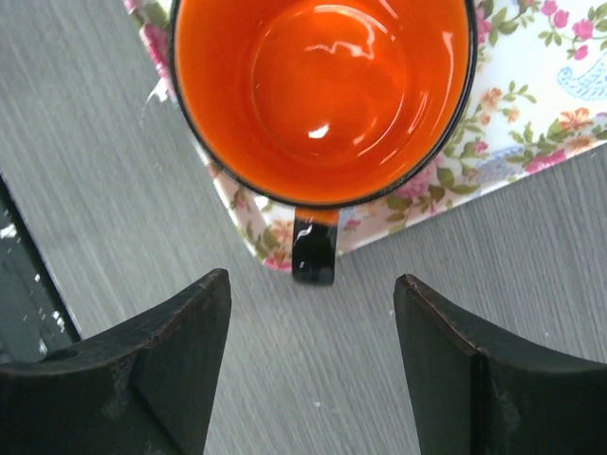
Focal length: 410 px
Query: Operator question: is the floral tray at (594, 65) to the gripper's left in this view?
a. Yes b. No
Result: b.
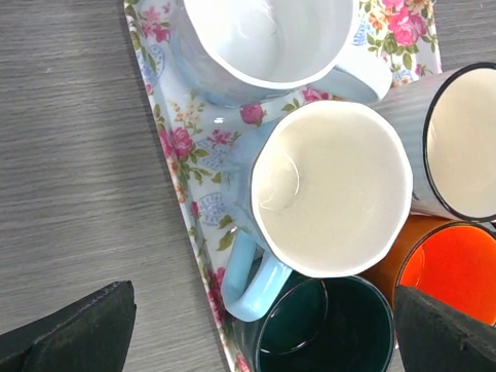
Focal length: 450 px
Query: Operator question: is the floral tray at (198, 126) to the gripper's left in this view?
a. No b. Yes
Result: b.
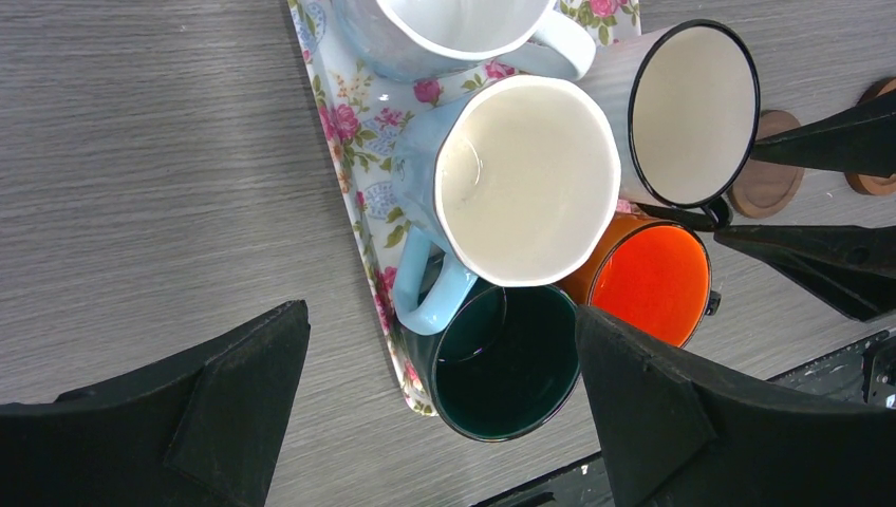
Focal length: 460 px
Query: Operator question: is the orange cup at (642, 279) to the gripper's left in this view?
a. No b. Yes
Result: a.
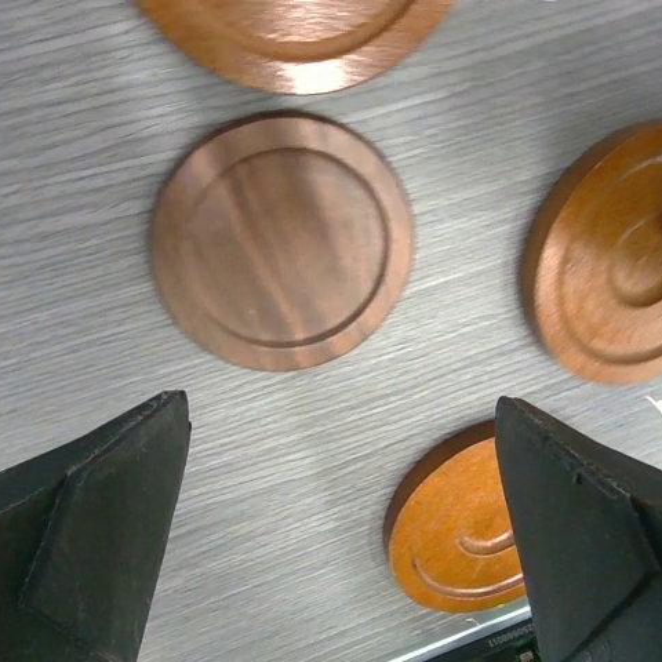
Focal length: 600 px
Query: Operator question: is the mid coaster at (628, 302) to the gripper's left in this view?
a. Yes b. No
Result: b.
